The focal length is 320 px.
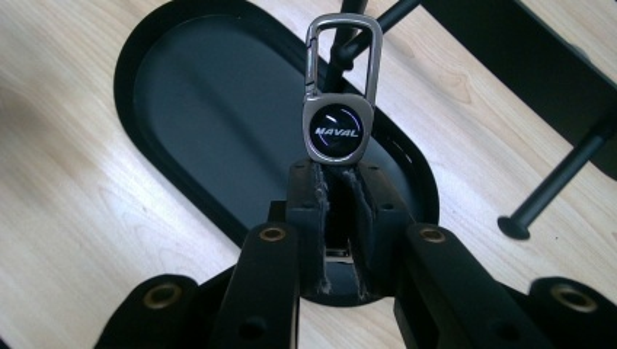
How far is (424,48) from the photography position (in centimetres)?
29.1

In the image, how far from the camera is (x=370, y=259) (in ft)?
0.26

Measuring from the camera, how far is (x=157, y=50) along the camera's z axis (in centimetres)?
27.8

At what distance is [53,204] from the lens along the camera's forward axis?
0.881 feet

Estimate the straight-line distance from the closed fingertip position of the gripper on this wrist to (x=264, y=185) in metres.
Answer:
0.17

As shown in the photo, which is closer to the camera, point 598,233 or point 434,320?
point 434,320

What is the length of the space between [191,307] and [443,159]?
27.0 cm

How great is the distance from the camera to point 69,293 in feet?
0.86

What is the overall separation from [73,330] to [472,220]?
0.35m

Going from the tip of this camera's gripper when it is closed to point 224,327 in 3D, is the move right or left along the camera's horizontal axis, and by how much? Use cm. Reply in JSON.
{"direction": "left", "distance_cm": 2.2}

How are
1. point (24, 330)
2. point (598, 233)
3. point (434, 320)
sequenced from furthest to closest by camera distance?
point (598, 233)
point (24, 330)
point (434, 320)

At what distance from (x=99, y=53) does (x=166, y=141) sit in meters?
0.10

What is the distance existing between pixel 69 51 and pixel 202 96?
0.13 meters

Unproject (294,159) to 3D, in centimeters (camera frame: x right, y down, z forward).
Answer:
(-1.2, -1.3, 27.6)

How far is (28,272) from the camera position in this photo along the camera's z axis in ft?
0.86

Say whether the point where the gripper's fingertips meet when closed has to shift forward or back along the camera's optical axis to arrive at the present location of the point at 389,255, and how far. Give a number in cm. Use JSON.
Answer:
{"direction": "back", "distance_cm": 3.4}

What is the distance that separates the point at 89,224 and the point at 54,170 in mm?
56

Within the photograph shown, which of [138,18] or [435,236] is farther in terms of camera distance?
[138,18]

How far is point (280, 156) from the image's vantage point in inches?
10.87

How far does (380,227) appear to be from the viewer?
77 mm

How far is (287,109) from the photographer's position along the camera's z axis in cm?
27.9

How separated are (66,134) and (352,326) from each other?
298mm

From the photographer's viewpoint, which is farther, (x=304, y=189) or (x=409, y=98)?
(x=409, y=98)

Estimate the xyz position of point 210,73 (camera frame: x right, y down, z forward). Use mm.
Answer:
(-86, -89, 279)

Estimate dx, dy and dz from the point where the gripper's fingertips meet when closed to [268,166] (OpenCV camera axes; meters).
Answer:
(-0.043, -0.013, 0.163)

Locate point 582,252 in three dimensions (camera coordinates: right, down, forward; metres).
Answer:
(0.245, 0.070, 0.280)

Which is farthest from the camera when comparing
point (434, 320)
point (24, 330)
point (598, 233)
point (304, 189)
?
point (598, 233)
